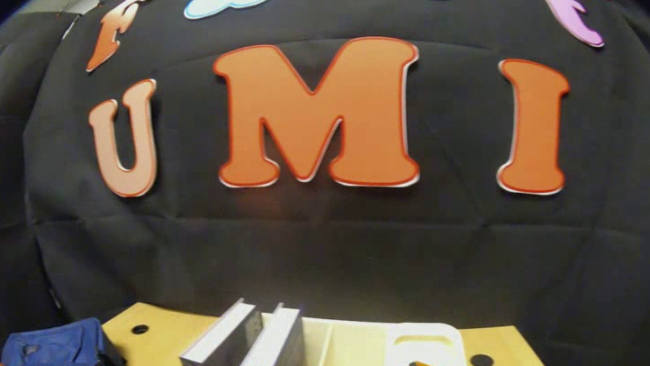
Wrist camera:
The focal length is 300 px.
How far back from the lens is the cup-like holder at (422, 345)?
(1) 15.9 cm (2) 29.2 cm (3) 8.7 cm
-> 2
Could you work out the distance between the cup-like holder at (422, 345) and point (194, 293)?
(1) 56.1 cm (2) 35.6 cm
-> 1
If you measured straight from point (111, 83) to point (297, 333) with a ruler, what would you get?
(1) 422.8 cm (2) 137.1 cm (3) 240.8 cm (4) 78.1 cm
-> 4
Tell me which of point (373, 311) and point (297, 333) is more distant from the lens.
(1) point (373, 311) (2) point (297, 333)
-> 1
